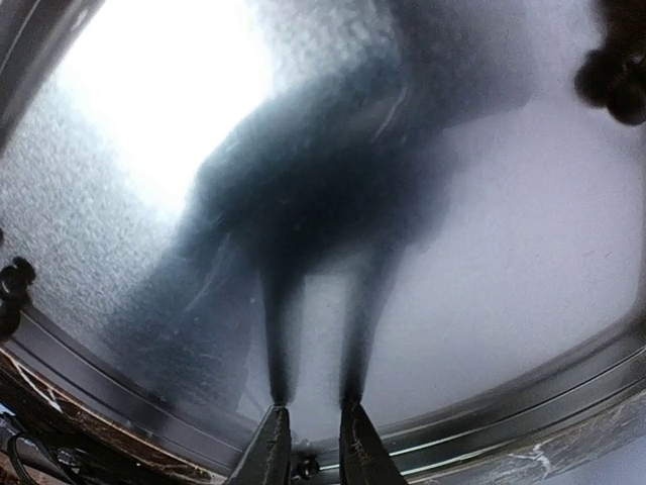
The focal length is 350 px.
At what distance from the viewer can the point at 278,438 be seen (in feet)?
0.240

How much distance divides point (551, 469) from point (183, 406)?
0.857ft

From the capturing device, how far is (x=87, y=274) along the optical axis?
64 millimetres

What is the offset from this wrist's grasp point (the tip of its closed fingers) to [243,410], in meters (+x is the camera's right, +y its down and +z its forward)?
(-0.022, 0.000, 0.005)

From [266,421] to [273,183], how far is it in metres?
0.063

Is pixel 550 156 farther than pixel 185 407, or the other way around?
pixel 185 407

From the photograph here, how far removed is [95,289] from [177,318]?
0.021 meters

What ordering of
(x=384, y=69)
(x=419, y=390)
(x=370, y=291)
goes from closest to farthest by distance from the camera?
(x=384, y=69) < (x=370, y=291) < (x=419, y=390)

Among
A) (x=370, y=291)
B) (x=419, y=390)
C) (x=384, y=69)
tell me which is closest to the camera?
(x=384, y=69)

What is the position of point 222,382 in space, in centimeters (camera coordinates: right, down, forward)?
(-2.5, 3.8, 8.7)

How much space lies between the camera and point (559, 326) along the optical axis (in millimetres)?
70

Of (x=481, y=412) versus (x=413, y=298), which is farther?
(x=481, y=412)

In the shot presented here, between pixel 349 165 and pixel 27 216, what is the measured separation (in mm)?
66

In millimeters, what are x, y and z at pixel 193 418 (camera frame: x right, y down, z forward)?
(-42, 61, 106)

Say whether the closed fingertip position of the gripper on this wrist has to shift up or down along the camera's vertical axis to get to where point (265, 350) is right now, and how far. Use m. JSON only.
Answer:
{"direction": "up", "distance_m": 0.028}

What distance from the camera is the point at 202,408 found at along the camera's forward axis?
100 millimetres

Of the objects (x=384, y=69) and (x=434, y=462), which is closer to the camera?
(x=384, y=69)

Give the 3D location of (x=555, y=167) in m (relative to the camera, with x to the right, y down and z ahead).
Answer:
(0.038, -0.012, 0.044)

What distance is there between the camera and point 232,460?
115 millimetres

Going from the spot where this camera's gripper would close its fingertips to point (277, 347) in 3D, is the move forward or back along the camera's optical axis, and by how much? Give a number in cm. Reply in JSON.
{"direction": "back", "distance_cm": 1.8}

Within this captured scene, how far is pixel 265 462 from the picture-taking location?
6.4 centimetres

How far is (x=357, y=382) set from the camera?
85 millimetres

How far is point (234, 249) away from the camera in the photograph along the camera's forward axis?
58 millimetres

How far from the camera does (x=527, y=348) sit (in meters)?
0.075

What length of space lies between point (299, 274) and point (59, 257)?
53 mm

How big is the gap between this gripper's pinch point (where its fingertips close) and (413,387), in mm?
30

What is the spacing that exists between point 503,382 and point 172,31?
11.4cm
